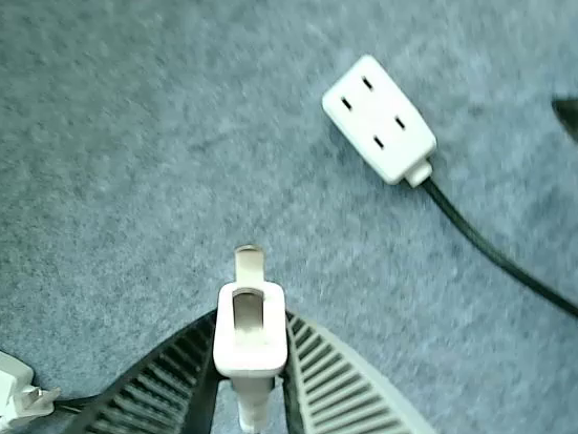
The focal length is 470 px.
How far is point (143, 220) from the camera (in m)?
0.259
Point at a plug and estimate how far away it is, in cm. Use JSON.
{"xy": [365, 104], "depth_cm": 21.4}
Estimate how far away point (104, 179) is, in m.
0.260
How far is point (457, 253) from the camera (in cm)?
22.9
